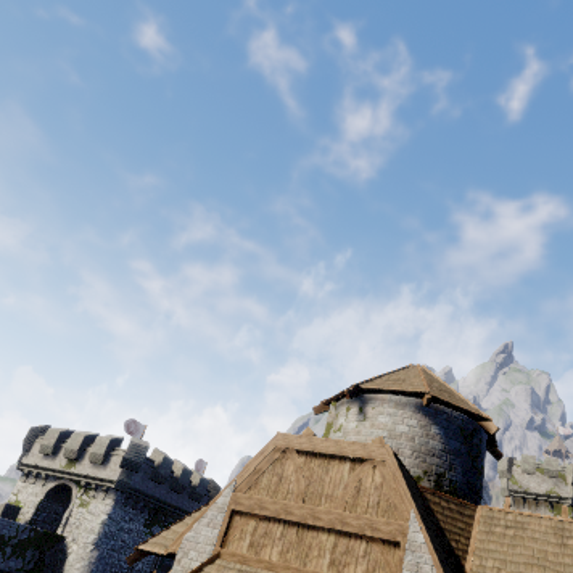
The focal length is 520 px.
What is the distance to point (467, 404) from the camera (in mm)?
16294

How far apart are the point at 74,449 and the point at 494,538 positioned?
33.5m

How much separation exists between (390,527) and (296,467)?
9.00 ft

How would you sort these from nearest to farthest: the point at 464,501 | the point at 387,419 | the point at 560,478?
the point at 464,501 < the point at 387,419 < the point at 560,478

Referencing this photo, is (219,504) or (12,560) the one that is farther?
(12,560)

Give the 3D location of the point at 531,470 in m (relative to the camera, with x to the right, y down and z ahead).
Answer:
(24.93, 19.34, 48.78)

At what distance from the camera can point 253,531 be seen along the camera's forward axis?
1198 cm

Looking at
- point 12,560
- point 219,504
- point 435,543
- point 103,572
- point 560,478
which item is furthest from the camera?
point 560,478

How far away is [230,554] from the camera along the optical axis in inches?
464

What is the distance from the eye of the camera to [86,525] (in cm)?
3561

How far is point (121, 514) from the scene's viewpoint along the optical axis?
1428 inches

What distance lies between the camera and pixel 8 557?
106 ft

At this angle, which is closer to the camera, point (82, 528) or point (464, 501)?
point (464, 501)

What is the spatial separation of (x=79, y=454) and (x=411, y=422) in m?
31.0

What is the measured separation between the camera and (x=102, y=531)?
35.0 meters

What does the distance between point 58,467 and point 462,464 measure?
33.4 m

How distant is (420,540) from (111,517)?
31.0m

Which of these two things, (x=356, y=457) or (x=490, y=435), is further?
(x=490, y=435)

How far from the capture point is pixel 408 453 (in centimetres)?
1483

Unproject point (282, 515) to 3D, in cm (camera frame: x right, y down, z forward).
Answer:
(-2, 550, 1181)

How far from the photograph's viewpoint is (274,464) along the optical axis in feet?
42.0

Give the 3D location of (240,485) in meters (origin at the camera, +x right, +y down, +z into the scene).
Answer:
(-1.05, 5.13, 12.79)

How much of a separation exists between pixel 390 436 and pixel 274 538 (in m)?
5.09
